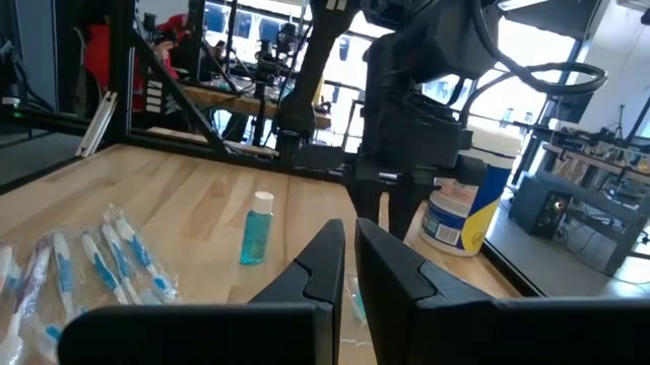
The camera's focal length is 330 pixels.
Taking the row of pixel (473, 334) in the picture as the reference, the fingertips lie above it.
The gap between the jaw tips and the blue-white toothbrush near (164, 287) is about 28.7 centimetres.
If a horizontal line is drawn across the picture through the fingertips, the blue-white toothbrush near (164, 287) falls below it.
